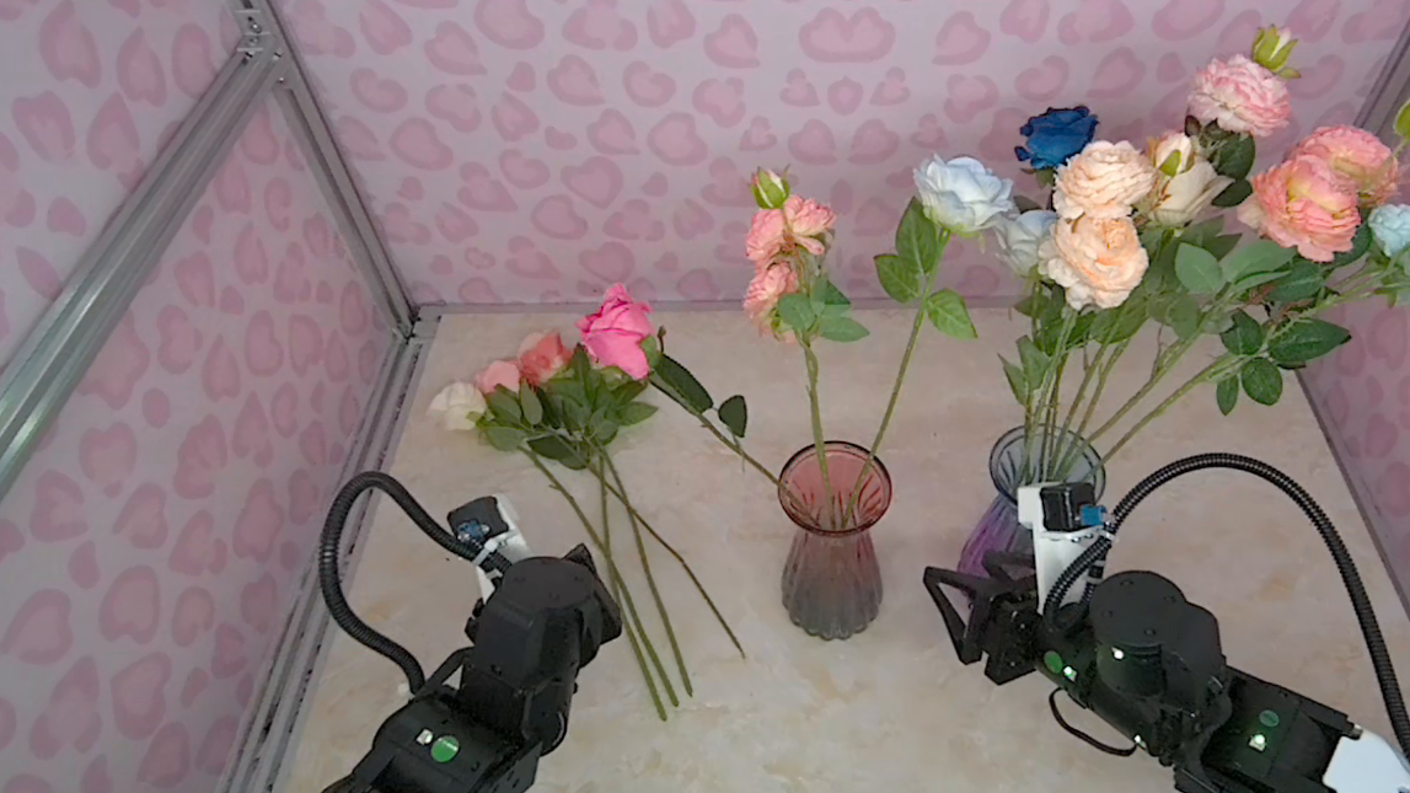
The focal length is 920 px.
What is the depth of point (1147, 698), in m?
0.568
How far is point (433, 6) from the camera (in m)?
0.949
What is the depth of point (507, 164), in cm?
110.4
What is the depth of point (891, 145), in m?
1.088
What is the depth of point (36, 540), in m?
0.686
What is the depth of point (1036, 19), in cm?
97.2
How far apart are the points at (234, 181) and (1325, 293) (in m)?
0.998
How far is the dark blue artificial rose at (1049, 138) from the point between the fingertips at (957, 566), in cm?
36.0
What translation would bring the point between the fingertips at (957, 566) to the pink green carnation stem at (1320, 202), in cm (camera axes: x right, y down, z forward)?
21.4, -26.8, -14.3
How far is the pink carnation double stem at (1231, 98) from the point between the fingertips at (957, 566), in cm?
41.1
